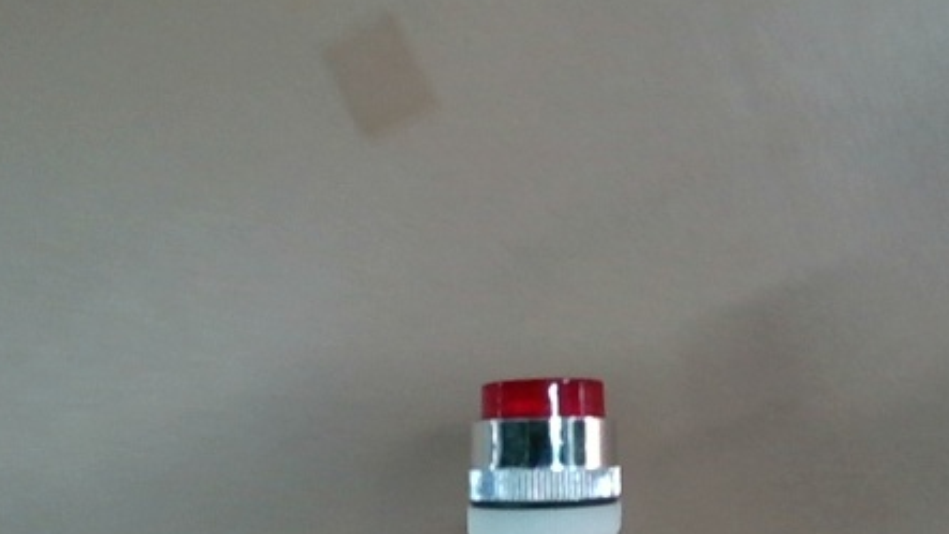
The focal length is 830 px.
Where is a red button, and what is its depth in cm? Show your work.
Pixel: (515, 397)
Edges: (483, 397), (603, 397)
Size in pixels = 603 - 483 = 120 px
Real size ≈ 2.2 cm
Distance = focal length * real size / size in pixels = 830 * 2.2 / 120 = 15.2 cm
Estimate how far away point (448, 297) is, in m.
0.23
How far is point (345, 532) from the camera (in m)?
0.24
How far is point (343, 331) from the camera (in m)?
0.23
